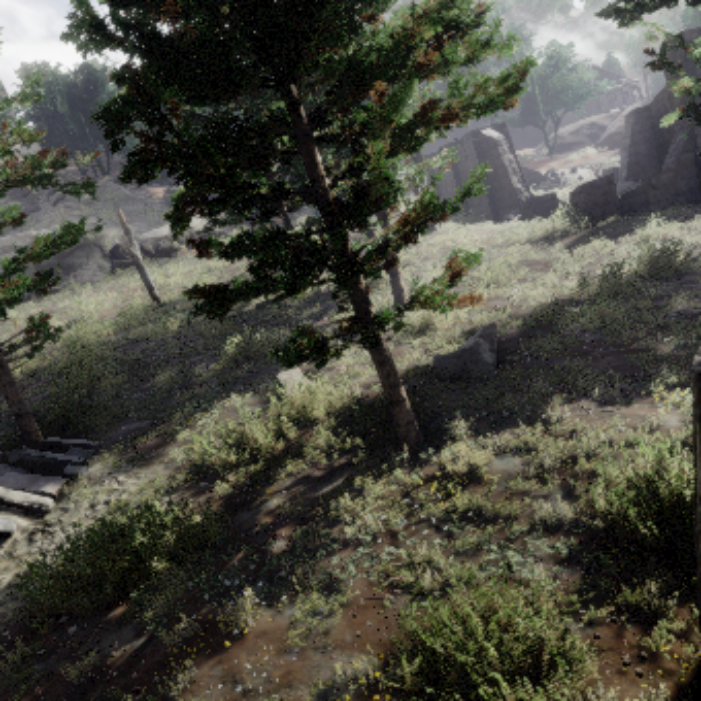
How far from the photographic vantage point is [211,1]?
939cm

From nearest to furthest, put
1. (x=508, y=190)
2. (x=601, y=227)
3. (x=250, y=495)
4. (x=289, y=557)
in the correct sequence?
(x=289, y=557) < (x=250, y=495) < (x=601, y=227) < (x=508, y=190)

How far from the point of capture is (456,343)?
50.9 ft

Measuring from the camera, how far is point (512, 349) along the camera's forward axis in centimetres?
1366

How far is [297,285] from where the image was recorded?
9142 mm

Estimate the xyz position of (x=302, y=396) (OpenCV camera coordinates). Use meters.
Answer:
(-0.90, 0.95, 12.57)

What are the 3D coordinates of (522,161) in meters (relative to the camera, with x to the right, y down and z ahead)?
(13.45, -14.21, 53.00)

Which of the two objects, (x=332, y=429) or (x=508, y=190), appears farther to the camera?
(x=508, y=190)

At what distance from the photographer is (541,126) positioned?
5513cm

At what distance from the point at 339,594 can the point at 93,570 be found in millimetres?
3752

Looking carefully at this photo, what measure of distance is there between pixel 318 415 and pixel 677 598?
23.2 ft

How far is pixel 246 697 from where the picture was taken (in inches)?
233

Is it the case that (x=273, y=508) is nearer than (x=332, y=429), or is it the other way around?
(x=273, y=508)

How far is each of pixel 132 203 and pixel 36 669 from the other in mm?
68316

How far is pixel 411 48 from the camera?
9484mm

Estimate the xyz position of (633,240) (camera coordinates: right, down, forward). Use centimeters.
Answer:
(922, -344, 2165)

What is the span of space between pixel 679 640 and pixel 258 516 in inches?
225

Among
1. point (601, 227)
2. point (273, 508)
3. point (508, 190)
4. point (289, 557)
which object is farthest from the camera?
point (508, 190)

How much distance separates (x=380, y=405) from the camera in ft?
36.8

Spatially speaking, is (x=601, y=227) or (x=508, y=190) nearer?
(x=601, y=227)

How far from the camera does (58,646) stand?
25.9 ft

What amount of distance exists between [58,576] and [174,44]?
6591 millimetres

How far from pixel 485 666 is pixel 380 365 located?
532 cm
